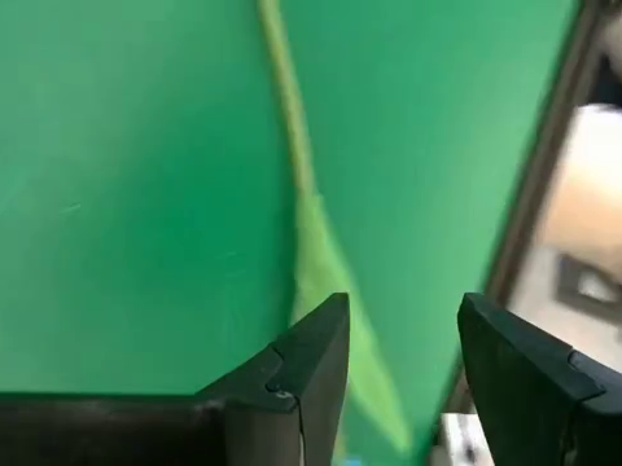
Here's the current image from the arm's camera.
- If I'm looking through this camera, how far away is the spot at x=232, y=177?
- 6.1 in
- Estimate the distance between the camera and the spot at x=461, y=271.
- 7.9 in
- For this image, is the spot at x=56, y=71 less than 2.4 in away from the camera? (Y/N)
- N
- Please tell me the depth of the spot at x=449, y=62 as seen from the camera.
- 6.9 in
